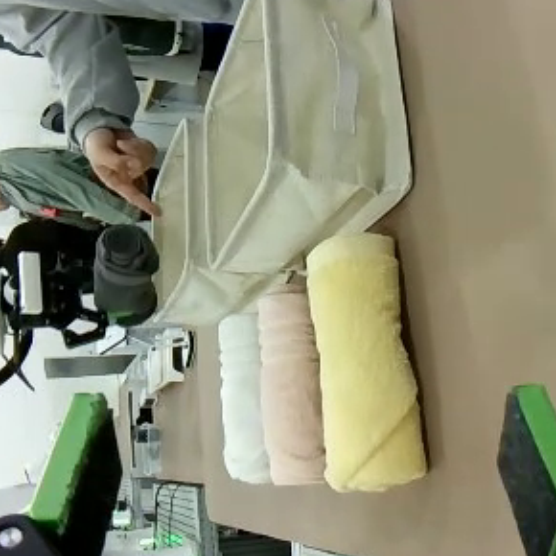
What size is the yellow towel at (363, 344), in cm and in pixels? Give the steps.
Physical size ~ 21.4 cm
Endpoints: (353, 234), (378, 491)
Size in pixels = sqrt((378 - 353)**2 + (491 - 234)**2) = 258 px
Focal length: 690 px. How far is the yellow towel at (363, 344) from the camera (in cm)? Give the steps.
Depth = focal length * physical size / size in pixels = 690 * 21.4 / 258 = 57.2 cm
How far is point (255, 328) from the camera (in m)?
0.83
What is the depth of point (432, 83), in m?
0.58
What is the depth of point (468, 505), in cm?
48.2
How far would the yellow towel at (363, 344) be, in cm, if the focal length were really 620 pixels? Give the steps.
Depth = focal length * physical size / size in pixels = 620 * 21.4 / 258 = 51.4 cm
